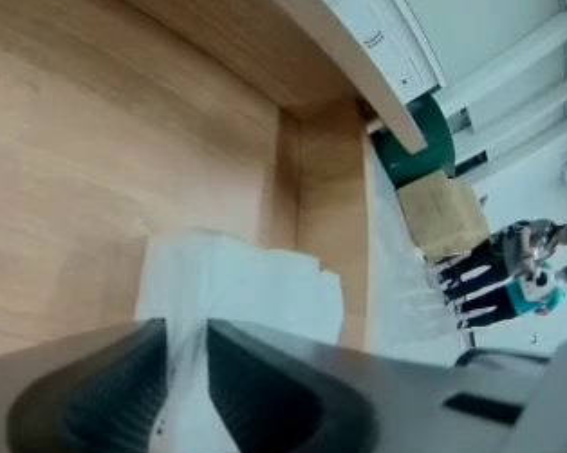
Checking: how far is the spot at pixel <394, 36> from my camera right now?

around 1.46 meters

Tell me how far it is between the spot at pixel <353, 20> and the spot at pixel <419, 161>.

around 1.41 meters

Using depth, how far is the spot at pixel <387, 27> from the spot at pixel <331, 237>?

around 1.75 meters

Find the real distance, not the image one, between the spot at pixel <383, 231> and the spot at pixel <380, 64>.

around 1.05 meters

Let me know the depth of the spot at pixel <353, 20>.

around 1.34 meters

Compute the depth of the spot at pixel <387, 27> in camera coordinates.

around 1.40 meters

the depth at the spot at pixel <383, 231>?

around 1.76 meters

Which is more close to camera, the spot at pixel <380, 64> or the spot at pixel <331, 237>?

the spot at pixel <331, 237>

